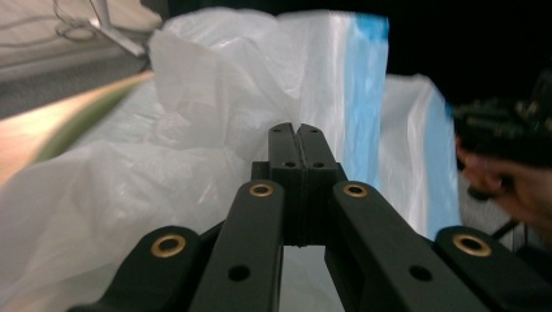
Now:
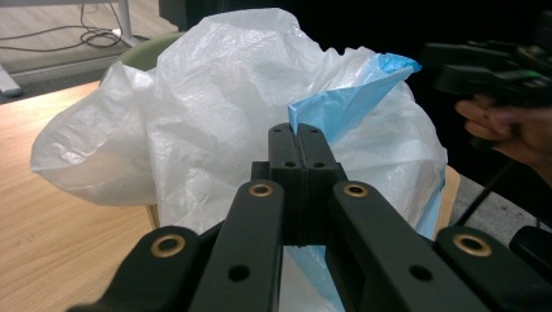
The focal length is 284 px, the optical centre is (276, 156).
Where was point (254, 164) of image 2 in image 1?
on the gripper
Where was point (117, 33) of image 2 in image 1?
[96, 24]
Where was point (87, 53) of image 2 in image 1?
[64, 48]
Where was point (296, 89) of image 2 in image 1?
hidden
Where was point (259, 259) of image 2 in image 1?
on the gripper
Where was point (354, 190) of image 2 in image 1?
on the gripper
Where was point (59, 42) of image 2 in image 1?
[32, 35]
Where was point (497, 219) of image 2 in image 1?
[489, 207]
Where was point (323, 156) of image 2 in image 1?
on the gripper
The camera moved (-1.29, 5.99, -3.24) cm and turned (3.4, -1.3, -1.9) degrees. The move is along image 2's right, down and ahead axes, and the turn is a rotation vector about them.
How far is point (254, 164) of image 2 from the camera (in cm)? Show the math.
In image 1: it moves with the camera, so can't triangulate
Depth by eye: about 10.1 cm
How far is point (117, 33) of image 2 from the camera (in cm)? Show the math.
In image 1: (96, 24)
Lens distortion: small
Corrected for the turn = (96, 24) rotated by (-3.4, 1.3, 1.9) degrees = (113, 40)
Parallax in y = 40 - 33 = 7 px, too small to triangulate
Depth by eye: about 190.0 cm
